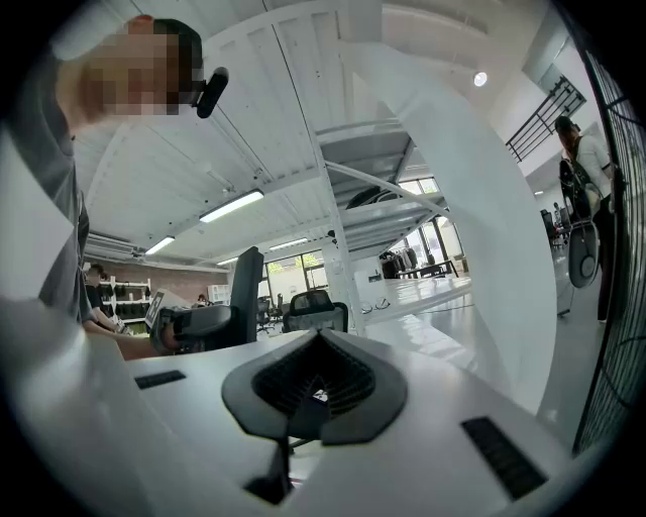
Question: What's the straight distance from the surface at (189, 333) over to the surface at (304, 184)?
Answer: roughly 2.54 m

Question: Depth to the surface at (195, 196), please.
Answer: roughly 2.03 m

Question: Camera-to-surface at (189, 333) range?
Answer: roughly 0.14 m

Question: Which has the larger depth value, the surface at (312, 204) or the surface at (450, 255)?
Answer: the surface at (450, 255)

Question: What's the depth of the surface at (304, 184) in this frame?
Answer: roughly 2.33 m

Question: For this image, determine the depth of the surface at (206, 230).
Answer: roughly 3.13 m

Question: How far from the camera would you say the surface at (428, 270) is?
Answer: roughly 2.95 m

